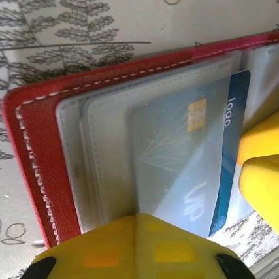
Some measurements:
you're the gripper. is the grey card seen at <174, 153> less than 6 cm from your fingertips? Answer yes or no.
yes
